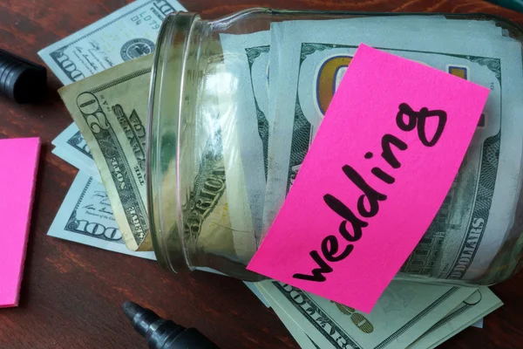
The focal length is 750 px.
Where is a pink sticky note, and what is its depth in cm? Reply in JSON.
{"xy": [370, 178], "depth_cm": 22.4}
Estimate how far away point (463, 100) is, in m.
0.22
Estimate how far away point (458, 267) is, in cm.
24.9
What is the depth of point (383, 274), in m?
0.24
